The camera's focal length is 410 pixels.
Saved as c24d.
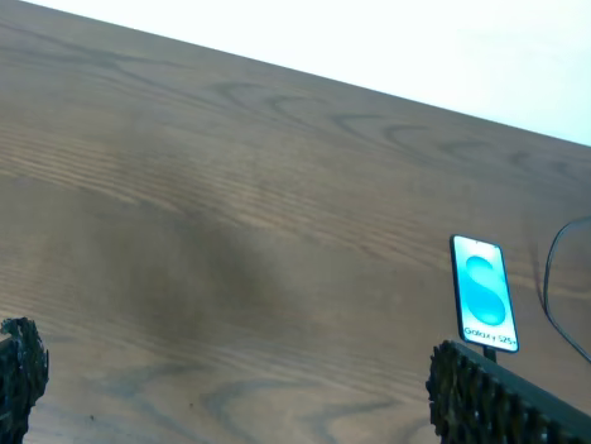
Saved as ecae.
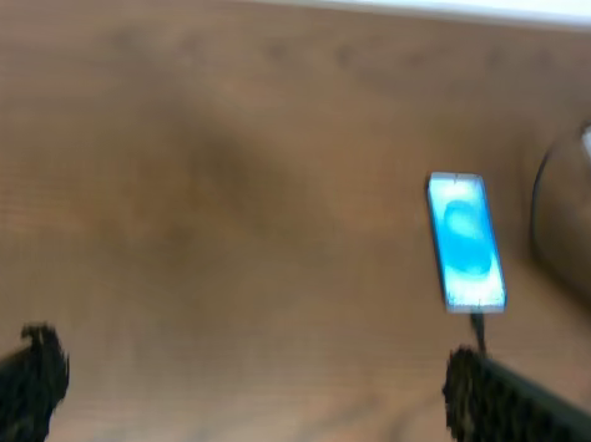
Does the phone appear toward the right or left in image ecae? right
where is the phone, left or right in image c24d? right
